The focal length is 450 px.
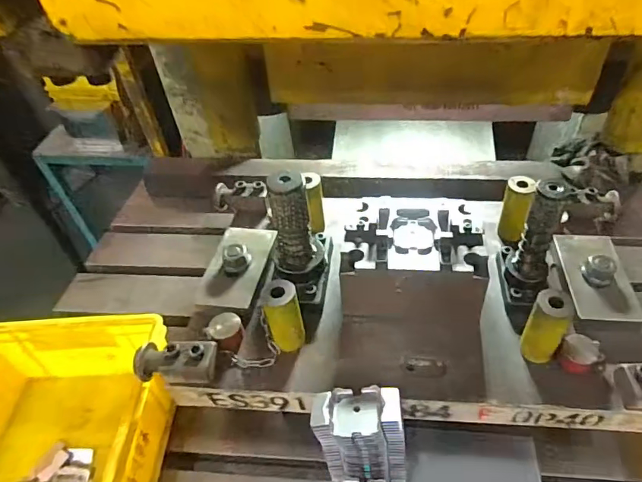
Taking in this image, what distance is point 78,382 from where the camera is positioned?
2.338 feet

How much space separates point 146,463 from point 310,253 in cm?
33.8

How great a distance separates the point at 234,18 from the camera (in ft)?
0.460

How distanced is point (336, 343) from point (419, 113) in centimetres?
32.8

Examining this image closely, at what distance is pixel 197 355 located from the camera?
54.1 centimetres

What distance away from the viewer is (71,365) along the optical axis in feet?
2.273

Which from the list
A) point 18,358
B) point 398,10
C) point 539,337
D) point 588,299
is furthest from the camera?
point 18,358

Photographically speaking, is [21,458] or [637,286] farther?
[637,286]

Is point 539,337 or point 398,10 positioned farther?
point 539,337

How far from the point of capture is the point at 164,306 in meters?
0.883

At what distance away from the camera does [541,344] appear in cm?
51.1

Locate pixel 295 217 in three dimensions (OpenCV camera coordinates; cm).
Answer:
(-2.9, -2.9, 55.8)

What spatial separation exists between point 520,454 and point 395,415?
24.5cm

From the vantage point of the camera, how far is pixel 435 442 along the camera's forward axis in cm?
61.1

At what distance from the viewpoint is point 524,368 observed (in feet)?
1.735

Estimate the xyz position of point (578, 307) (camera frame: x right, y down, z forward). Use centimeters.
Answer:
(33.2, 8.6, 55.6)

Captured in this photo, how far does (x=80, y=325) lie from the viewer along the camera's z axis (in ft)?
2.190

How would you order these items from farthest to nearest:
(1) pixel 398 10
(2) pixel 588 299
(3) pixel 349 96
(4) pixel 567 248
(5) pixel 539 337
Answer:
(4) pixel 567 248
(2) pixel 588 299
(5) pixel 539 337
(3) pixel 349 96
(1) pixel 398 10

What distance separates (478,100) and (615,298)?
15.06 inches

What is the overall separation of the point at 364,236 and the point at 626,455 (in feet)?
1.459

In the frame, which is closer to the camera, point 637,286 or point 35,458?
point 35,458

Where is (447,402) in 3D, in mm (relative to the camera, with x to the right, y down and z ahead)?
(148, 188, 516)

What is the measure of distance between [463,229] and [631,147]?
0.252 metres
